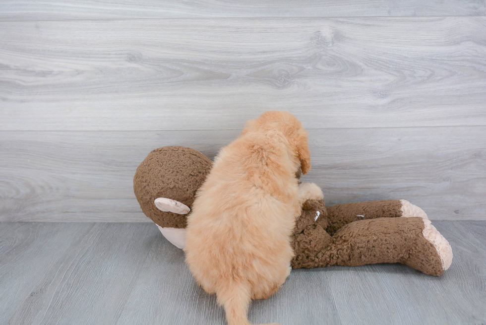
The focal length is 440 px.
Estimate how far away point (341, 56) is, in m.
0.939
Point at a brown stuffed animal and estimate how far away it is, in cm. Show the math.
Location: (312, 228)
Endpoints: (133, 181), (451, 253)
Size in the image = √((451 − 133)² + (253 − 181)²) = 326 px
Actual size ≈ 64.0 cm
Depth = focal length × actual size ÷ size in the image = 440 × 64.0 ÷ 326 = 86.4 cm
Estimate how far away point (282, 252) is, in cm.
77.6
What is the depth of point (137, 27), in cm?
94.0
